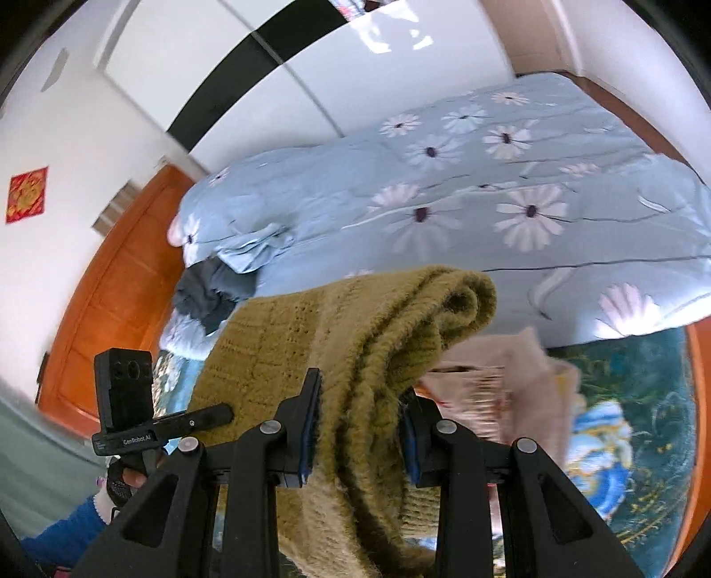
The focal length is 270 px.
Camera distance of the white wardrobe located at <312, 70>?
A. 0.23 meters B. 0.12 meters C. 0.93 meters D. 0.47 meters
C.
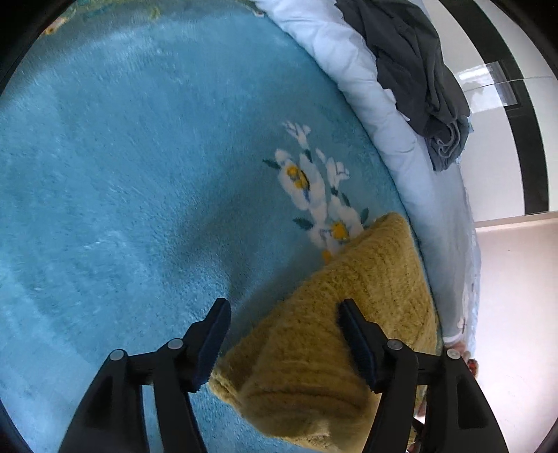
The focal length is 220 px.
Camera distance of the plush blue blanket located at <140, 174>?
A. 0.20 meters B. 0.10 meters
B.
